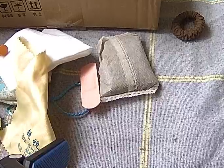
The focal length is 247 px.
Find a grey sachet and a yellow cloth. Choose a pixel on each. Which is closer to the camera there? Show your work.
Grey sachet: pixel (124, 63), depth: about 26.3 cm
Yellow cloth: pixel (32, 97), depth: about 21.0 cm
Comparison: 21.0 < 26.3
Closer: yellow cloth
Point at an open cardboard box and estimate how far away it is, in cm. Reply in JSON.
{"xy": [78, 7], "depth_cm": 28.8}
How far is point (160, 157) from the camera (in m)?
0.223
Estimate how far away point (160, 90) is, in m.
0.271
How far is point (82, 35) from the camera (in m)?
0.317
